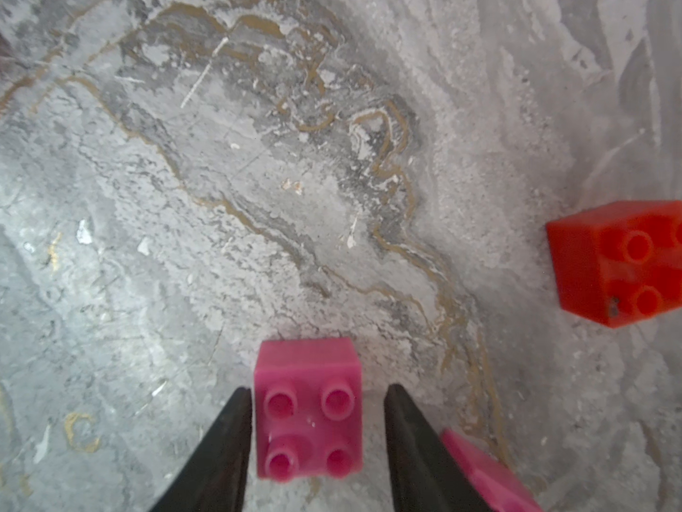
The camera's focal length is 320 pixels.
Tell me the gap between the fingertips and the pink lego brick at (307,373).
I estimate 12 mm.

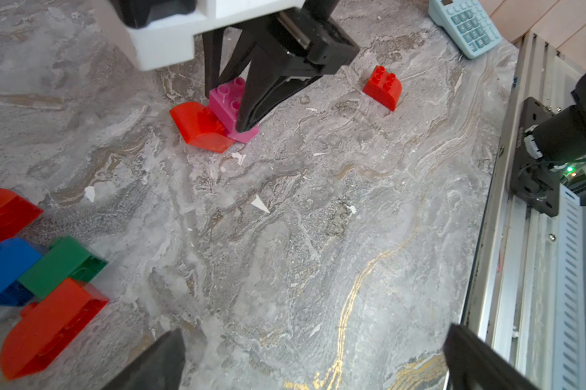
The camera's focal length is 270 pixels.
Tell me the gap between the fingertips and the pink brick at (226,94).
I estimate 176 mm.

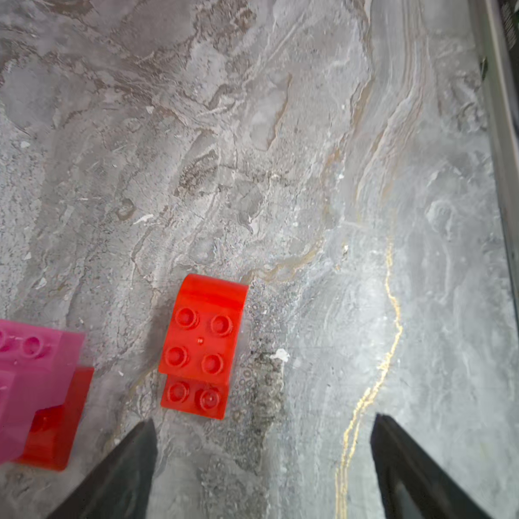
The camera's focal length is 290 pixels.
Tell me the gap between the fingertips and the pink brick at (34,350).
I estimate 107 mm.

